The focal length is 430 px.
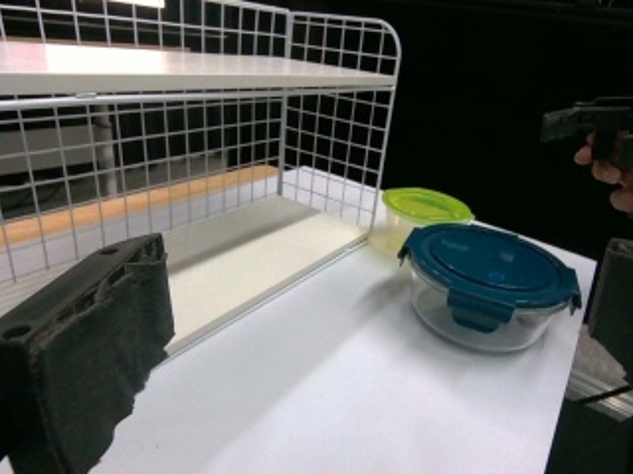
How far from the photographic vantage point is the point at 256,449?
26.3 cm

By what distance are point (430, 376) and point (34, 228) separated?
1.484 feet

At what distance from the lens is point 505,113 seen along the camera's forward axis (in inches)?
43.12

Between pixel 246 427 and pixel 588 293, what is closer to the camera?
pixel 246 427

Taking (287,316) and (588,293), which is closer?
(287,316)

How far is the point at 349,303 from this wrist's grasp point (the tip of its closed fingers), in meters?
0.31

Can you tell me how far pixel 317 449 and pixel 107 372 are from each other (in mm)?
230

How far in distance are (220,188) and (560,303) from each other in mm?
485

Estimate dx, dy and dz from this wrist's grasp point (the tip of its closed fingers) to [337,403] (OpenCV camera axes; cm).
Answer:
(-0.1, 11.0, 18.8)

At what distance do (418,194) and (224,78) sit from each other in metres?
0.32

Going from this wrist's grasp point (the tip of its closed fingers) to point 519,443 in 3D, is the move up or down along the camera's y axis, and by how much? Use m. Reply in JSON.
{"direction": "down", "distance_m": 0.132}

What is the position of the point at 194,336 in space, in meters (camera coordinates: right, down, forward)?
(-0.094, 0.078, 0.340)

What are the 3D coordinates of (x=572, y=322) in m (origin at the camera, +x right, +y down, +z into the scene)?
(0.260, 0.087, 0.419)

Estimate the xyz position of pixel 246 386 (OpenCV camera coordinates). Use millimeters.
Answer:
(-49, 106, 307)

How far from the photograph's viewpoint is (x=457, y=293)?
326 millimetres

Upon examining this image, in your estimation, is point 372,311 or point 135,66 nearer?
point 135,66

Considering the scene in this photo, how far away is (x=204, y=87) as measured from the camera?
10.61 inches

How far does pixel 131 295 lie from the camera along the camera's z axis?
0.07m

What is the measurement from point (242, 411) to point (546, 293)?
246 mm

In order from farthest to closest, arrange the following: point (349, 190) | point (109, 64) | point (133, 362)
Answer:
point (349, 190)
point (109, 64)
point (133, 362)

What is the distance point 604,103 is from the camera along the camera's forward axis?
38.4 cm

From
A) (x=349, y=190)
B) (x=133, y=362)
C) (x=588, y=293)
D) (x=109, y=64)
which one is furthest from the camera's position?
(x=349, y=190)

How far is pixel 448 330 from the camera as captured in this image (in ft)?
1.22

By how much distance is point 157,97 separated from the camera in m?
0.24

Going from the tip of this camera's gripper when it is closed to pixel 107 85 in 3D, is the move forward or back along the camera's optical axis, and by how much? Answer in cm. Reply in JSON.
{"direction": "forward", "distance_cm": 10.8}

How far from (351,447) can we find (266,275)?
19.1 cm

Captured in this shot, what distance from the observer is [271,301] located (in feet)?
1.33
